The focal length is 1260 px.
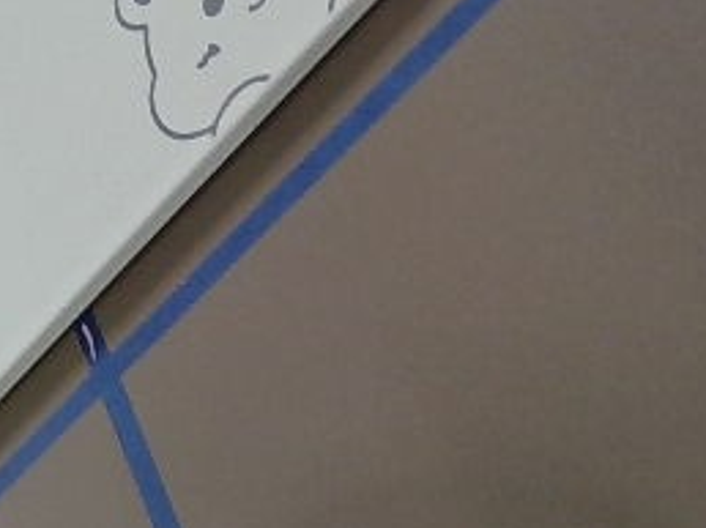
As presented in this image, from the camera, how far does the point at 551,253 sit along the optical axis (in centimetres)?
32.9

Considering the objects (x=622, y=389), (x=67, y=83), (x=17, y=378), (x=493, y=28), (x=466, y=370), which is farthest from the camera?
(x=67, y=83)

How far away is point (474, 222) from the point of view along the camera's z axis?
34.6 centimetres

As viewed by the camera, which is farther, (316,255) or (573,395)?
(316,255)

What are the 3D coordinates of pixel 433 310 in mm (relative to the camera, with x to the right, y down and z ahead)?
(22, 13, 346)

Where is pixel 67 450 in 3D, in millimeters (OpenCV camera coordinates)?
(-97, 63, 423)

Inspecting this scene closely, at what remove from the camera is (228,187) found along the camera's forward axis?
1.335 feet

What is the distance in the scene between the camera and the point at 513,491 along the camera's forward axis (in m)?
0.317

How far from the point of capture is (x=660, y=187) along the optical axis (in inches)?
12.42

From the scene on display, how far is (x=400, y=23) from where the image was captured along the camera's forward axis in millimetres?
380

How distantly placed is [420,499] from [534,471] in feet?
0.113

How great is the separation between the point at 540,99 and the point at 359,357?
86 mm

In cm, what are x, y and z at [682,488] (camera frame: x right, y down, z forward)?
(7.5, 5.2, 29.1)

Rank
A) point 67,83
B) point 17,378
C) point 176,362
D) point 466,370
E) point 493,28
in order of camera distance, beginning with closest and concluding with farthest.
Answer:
point 466,370 < point 493,28 < point 176,362 < point 17,378 < point 67,83

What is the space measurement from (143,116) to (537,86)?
0.499 ft

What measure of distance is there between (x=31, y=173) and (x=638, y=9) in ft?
0.781

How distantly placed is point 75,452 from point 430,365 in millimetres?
143

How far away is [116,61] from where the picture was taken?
45.4 cm

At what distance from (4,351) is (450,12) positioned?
0.665 feet

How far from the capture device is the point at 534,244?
0.333 m

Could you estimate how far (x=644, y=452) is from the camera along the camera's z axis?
0.982ft

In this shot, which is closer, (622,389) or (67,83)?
(622,389)

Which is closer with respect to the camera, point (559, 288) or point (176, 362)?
point (559, 288)
